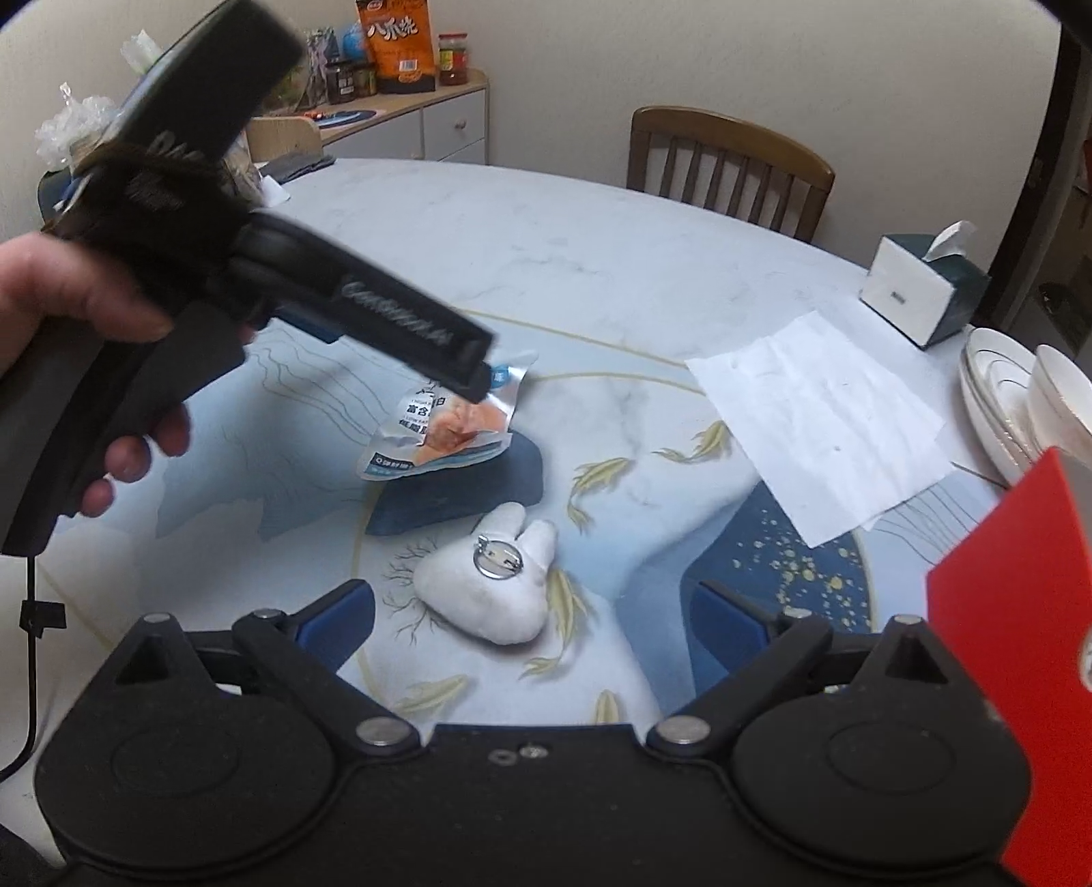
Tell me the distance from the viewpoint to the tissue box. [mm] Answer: Its depth is about 330 mm.
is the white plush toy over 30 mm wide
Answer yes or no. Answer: yes
